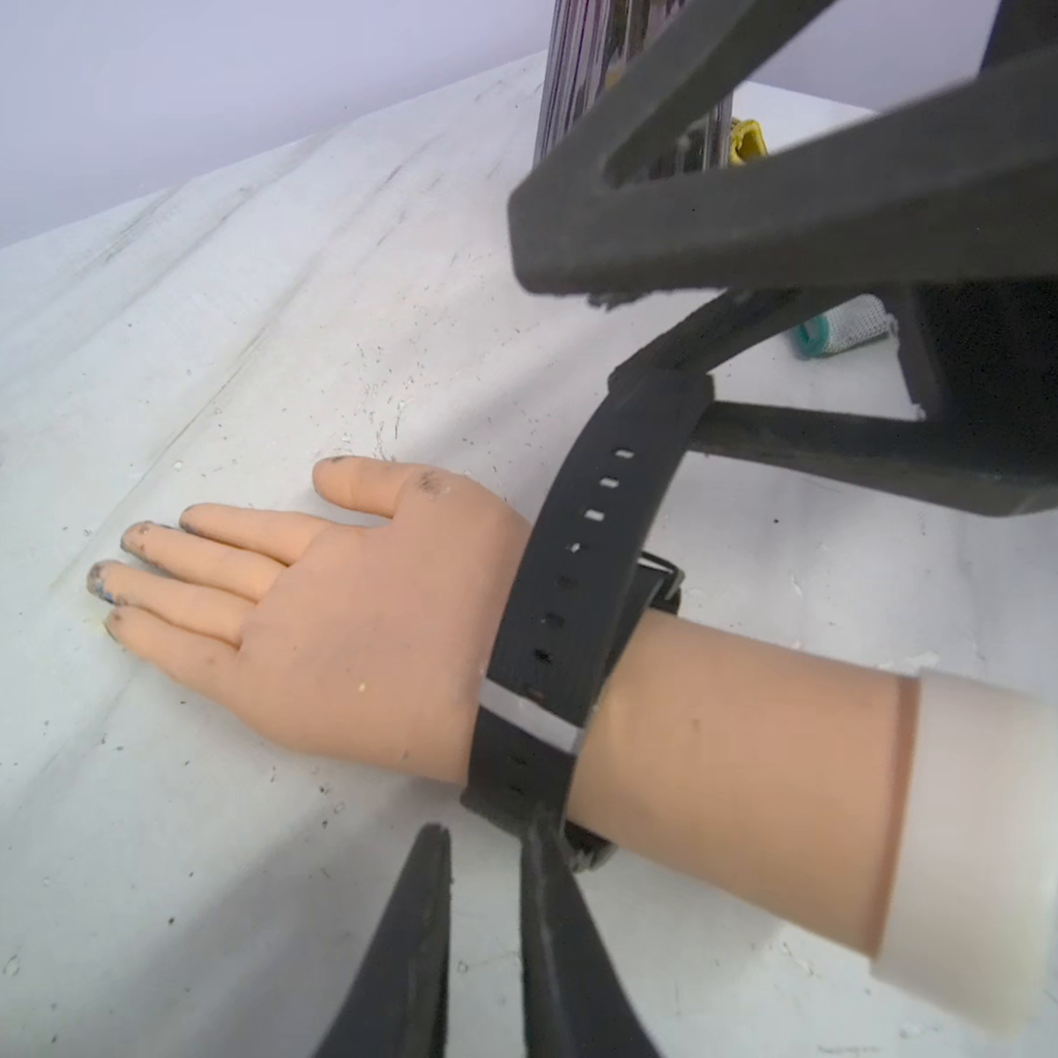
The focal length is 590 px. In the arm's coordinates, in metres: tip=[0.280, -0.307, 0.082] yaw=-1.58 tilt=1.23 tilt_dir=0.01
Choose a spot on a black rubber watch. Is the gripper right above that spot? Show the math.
Black rubber watch: pixel (584, 589)
Where the gripper would land: (513, 945)
Gap right in the image ≈ 0.019 m
Gap up in the image ≈ 0.038 m
Image right, in the arm's axes = (cos(yaw), sin(yaw)) = (cos(-1.58), sin(-1.58)) = (-0.009, -1.000)
Image up, in the arm's axes = (-sin(yaw), cos(yaw)) = (1.000, -0.009)
Move = gap right × image right + gap up × image up = 0.019 × (-0.009, -1.000) + 0.038 × (1.000, -0.009) = (0.038, -0.019) m
Target = tip + move = (0.280, -0.307) + (0.038, -0.019) = (0.318, -0.326) m
Length of the move = √(0.038² + (-0.019)²) = 0.042 m
Lined up (within 0.02 m)? 0.042 ≥ 0.02, so no
